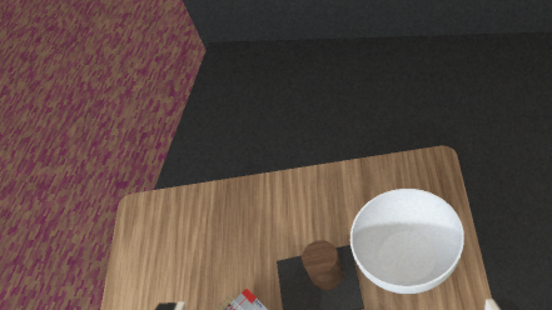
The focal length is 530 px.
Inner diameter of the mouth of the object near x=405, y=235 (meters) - 0.109 m
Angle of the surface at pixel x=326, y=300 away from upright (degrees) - 90 deg
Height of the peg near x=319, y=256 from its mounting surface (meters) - 0.047 m
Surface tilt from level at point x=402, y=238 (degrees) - 1 deg
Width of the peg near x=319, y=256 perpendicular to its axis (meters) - 0.038 m
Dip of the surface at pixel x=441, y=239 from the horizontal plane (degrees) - 44 deg
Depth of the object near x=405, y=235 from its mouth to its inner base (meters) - 0.048 m
